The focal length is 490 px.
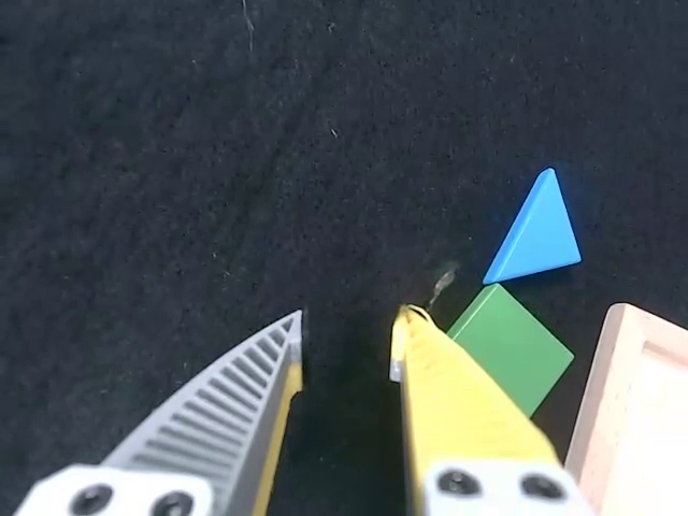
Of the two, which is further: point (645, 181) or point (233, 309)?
point (645, 181)

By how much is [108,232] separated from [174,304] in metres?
0.029

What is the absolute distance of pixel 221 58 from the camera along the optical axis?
0.528 ft

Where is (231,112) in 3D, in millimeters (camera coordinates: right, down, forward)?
(-33, -45, 158)

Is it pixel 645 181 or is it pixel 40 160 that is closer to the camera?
pixel 40 160

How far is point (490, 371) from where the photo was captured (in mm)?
149

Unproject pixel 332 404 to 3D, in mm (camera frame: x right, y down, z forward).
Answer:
(0, 46, 148)

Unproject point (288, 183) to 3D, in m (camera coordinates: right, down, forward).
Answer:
(-0.014, -0.022, 0.157)

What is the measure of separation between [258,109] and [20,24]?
78 mm

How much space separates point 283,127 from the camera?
160 mm

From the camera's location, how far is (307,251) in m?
0.154

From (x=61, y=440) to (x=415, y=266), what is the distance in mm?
115

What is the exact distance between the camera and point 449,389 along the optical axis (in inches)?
3.98

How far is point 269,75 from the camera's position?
0.162 meters

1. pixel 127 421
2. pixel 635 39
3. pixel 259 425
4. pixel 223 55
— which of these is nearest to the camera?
pixel 259 425

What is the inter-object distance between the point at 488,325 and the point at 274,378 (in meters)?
0.076

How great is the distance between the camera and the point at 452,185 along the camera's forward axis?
16.5 centimetres

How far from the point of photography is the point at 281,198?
0.512 feet

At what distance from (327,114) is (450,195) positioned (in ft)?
0.162

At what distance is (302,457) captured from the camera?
0.144 m

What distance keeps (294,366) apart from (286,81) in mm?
95

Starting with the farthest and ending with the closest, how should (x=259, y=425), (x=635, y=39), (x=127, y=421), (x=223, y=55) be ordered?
(x=635, y=39)
(x=223, y=55)
(x=127, y=421)
(x=259, y=425)

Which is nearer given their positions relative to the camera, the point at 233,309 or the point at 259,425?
the point at 259,425
